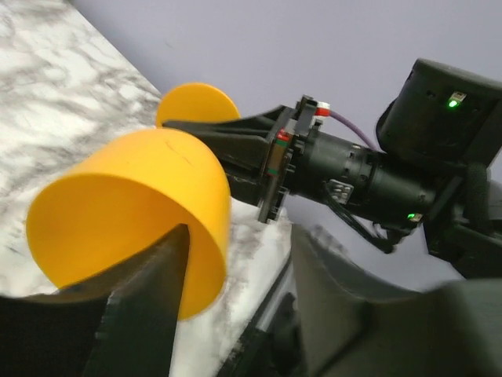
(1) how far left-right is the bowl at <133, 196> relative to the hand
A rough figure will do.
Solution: Left by 4 centimetres.
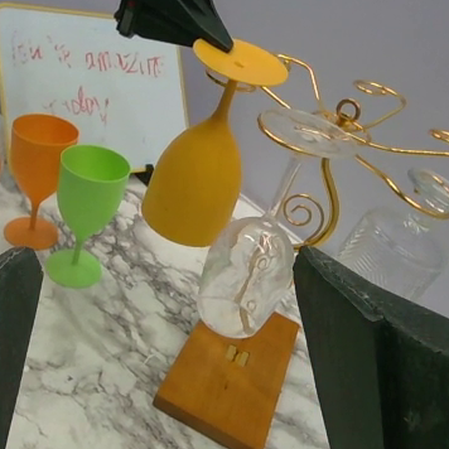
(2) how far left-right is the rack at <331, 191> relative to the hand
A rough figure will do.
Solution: Right by 14 centimetres.
